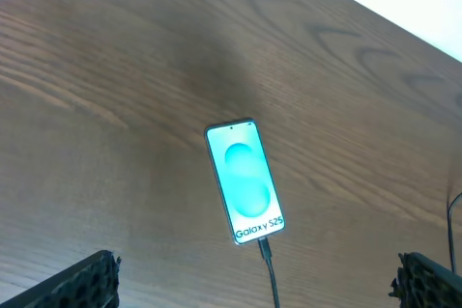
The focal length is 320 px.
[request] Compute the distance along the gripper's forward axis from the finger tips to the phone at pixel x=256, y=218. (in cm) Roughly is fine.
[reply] 24
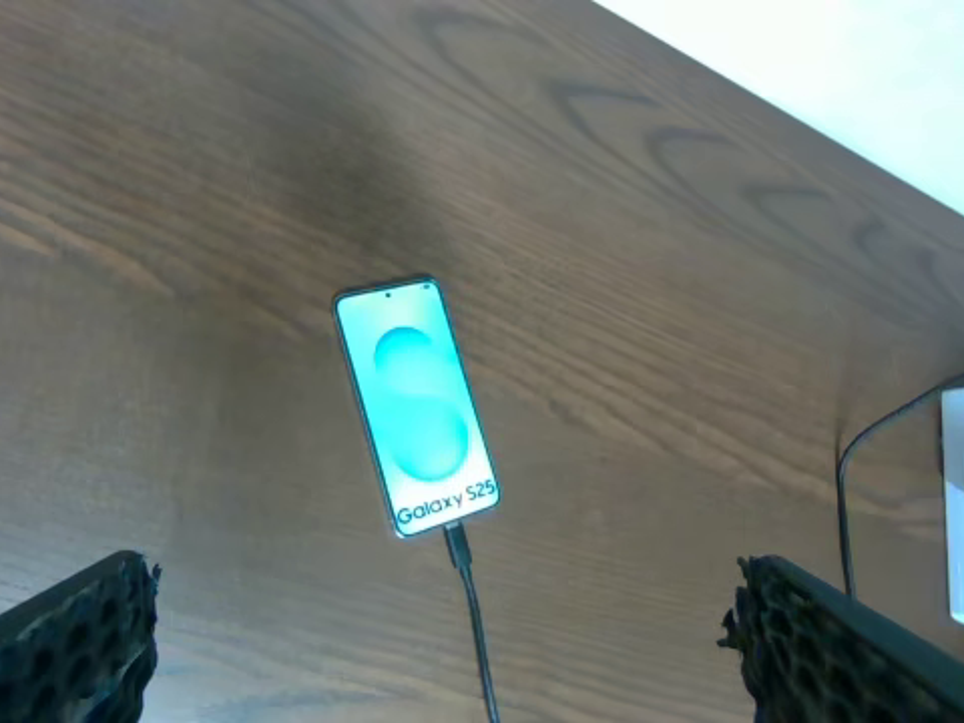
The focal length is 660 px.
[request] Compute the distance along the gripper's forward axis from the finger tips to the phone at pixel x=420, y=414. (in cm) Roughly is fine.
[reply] 26
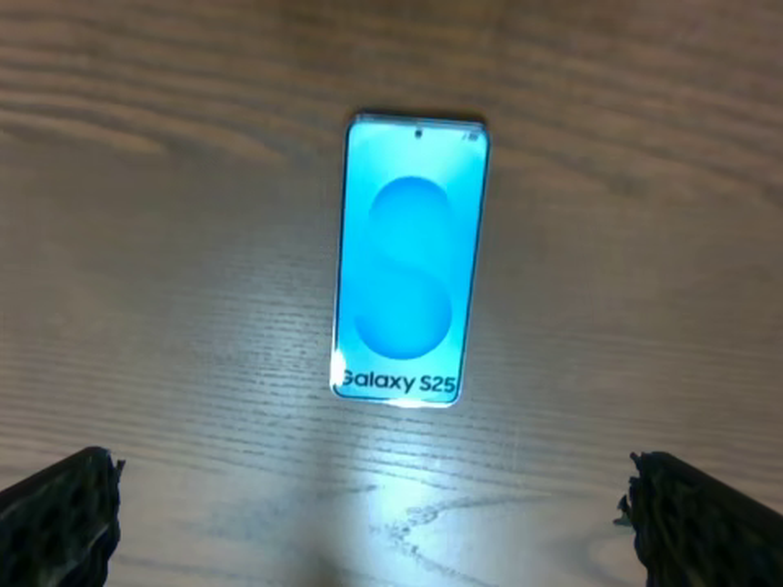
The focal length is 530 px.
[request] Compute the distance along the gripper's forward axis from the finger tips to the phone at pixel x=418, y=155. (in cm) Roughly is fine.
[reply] 18
